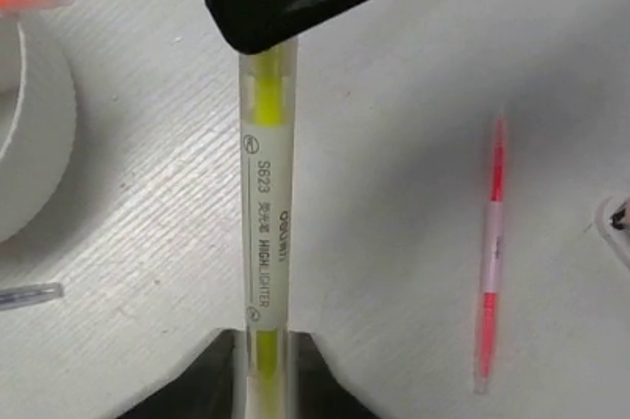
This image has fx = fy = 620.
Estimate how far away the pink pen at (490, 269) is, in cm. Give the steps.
True size ≈ 15.0 cm
Opposite edges: (480, 393), (503, 116)
Size in the image = √((503 − 480)² + (393 − 116)²) = 278 px
Depth = focal length × true size ÷ size in the image = 620 × 15.0 ÷ 278 = 33.5 cm
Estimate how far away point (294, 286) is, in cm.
32.7
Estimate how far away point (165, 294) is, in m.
0.325
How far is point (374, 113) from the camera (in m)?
0.330
